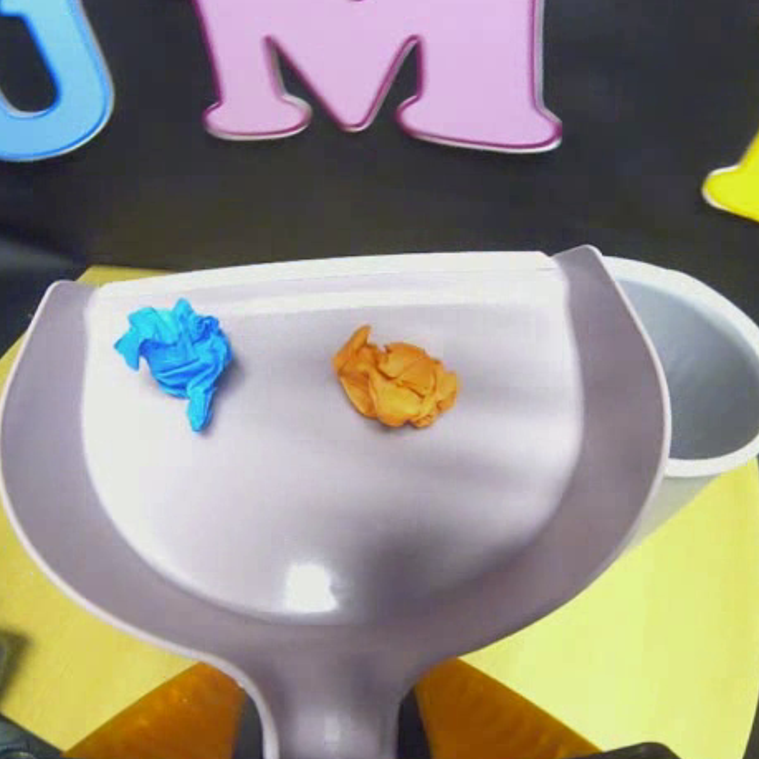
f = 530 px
Q1. Would the left arm have the shorter reach to the blue scrap near <176, 353>, if arms stood at the photo's left and right edges?
A1. Yes.

Q2. Which way, left or right in the camera's view, would the orange scrap near <396, 377> move if kicked on the side turned away from the blue scrap near <176, 353>?
A2. Left.

